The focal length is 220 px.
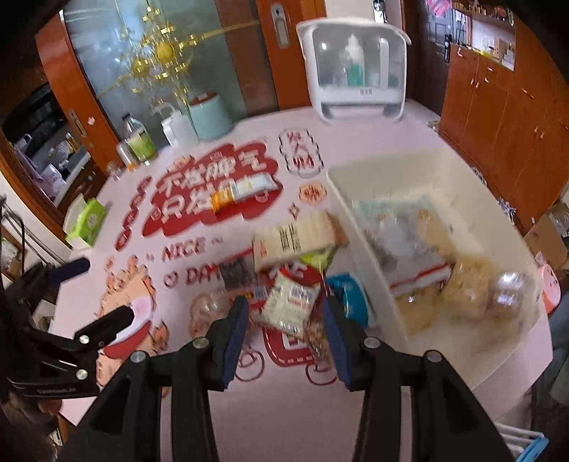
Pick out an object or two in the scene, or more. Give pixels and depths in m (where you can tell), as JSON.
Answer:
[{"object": "blue packet", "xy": [350, 298], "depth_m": 0.242}, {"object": "green tissue box", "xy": [89, 220]}, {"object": "bin", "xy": [384, 162], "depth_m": 0.287}, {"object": "white packet", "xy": [292, 302], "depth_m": 0.256}, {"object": "white countertop cabinet", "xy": [355, 67], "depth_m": 0.386}, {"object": "pink stool", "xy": [549, 288]}]

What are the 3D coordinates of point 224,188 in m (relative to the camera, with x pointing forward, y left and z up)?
(0.426, 0.124, 0.115)

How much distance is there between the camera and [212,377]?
65 millimetres

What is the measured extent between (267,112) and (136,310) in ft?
2.27

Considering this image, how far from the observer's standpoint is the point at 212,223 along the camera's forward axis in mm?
378

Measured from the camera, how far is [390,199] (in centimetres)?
33.7

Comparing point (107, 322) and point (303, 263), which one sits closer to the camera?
point (107, 322)

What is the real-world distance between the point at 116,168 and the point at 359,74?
0.84 meters

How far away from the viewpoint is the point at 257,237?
315mm

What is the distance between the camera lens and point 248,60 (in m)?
0.48

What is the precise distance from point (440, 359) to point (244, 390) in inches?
9.32

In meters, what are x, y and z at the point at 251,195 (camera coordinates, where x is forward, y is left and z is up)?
(0.385, 0.060, 0.089)

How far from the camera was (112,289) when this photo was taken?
13.17 inches

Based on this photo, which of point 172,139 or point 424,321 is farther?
point 172,139

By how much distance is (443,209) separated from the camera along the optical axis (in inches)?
12.24

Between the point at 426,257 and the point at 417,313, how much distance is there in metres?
0.07

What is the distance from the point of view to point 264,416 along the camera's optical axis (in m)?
0.20

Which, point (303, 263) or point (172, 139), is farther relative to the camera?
point (172, 139)
